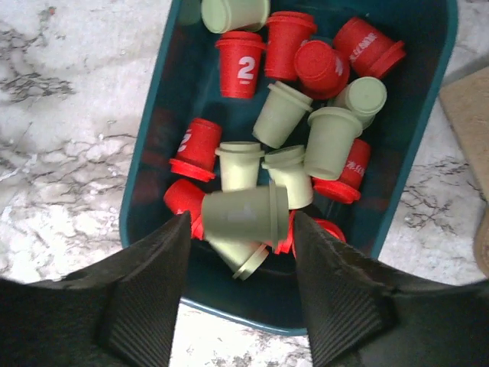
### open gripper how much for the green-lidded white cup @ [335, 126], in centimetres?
2.8 centimetres

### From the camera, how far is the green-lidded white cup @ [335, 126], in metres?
0.193 metres

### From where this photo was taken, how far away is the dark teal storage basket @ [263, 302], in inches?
8.5 inches

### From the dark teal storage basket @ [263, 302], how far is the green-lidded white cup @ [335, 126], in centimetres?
13.2 centimetres

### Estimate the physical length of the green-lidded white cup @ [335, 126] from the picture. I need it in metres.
0.046 metres

